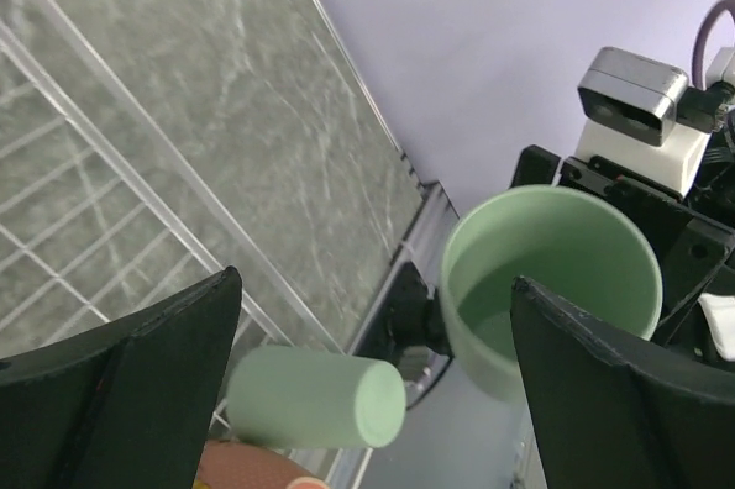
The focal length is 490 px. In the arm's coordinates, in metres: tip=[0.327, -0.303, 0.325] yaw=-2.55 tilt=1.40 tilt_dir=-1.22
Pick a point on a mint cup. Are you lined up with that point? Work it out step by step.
Mint cup: pixel (558, 236)
Going straight down, the gripper lands at: (14, 353)
Offset right in the picture ≈ 0.089 m
Offset up in the picture ≈ 0.038 m
Picture right, in the arm's axes = (cos(yaw), sin(yaw)) = (cos(-2.55), sin(-2.55)) = (-0.830, -0.558)
Picture up, in the arm's axes = (-sin(yaw), cos(yaw)) = (0.558, -0.830)
Move = offset right * picture right + offset up * picture up = 0.089 * (-0.830, -0.558) + 0.038 * (0.558, -0.830) = (-0.053, -0.081) m
Target = tip + move = (0.327, -0.303) + (-0.053, -0.081) = (0.274, -0.384) m
Length of the move = sqrt((-0.053)^2 + (-0.081)^2) = 0.097 m
Lined up (within 0.02 m)? 0.097 >= 0.02, so no
